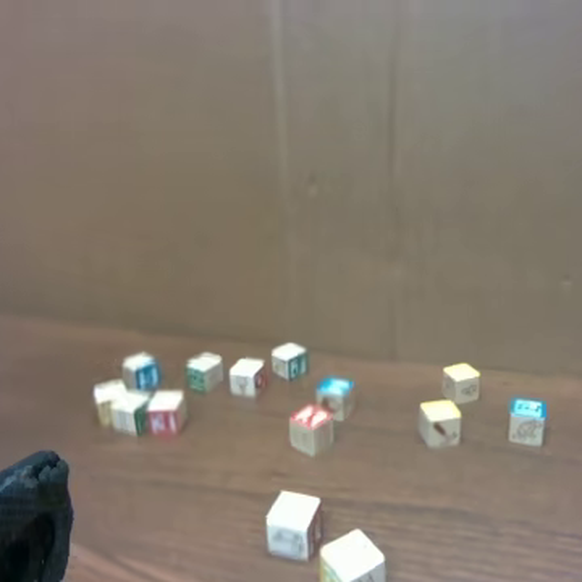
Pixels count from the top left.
Q1. Would you need to slide right to line up with the cube at pixel (293,516)?
A1. No.

Q2. Robot, how far up or down in your own frame do you need to shift to line up with the cube at pixel (293,516)? I need it in millimetres. Leave out the unit. Use signs: + is down.
A2. 222

Q3. Along the approach vector, what's the offset from the TCP to the cube at pixel (293,516)? I need it in millimetres. Leave out the unit.
A3. 192

